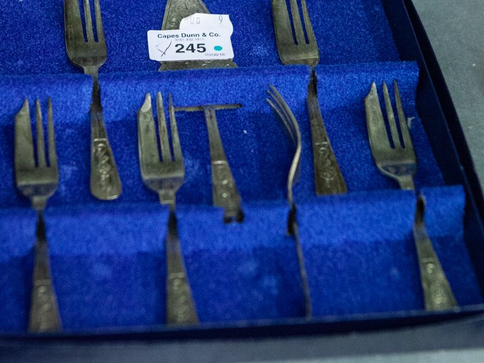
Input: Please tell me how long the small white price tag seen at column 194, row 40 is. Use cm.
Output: Best guess, 4.5 cm.
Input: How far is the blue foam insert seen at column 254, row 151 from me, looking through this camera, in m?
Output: Depth: 0.755 m.
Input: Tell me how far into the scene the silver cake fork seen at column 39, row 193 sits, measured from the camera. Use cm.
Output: It's about 71.3 cm away.
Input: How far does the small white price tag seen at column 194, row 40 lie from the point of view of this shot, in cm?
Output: Maybe 80.8 cm.
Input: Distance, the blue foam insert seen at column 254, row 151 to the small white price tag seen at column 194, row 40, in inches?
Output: Around 3.3 in.
